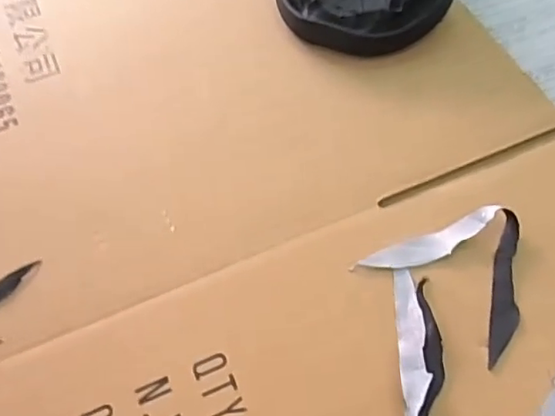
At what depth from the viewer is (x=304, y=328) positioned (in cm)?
34.5

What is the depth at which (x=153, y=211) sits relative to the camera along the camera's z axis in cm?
39.2

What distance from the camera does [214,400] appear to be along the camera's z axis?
0.327m

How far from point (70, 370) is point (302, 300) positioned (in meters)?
0.142

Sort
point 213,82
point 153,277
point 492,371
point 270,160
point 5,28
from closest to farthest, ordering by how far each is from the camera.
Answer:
1. point 492,371
2. point 153,277
3. point 270,160
4. point 213,82
5. point 5,28

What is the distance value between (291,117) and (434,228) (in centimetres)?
13.4

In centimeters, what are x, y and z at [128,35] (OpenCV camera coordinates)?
(-12.1, -14.0, 49.2)

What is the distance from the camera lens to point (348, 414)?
12.53 inches

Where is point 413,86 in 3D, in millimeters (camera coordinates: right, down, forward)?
(100, -88, 432)

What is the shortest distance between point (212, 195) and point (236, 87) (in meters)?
0.097

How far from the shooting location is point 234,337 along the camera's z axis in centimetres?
34.4

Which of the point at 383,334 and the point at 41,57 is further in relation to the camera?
the point at 41,57

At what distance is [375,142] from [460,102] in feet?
0.233

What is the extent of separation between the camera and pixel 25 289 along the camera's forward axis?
1.220ft

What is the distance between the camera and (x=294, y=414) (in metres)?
0.321

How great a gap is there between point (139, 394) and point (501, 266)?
22.7 centimetres

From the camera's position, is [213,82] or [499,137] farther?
[213,82]

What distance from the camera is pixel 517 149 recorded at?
1.313 ft

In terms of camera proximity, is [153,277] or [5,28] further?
[5,28]

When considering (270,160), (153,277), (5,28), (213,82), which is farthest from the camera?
(5,28)

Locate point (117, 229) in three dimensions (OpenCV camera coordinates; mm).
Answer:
(-103, 14, 386)

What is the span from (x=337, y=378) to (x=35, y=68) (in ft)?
1.107

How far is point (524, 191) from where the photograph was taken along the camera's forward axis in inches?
14.78
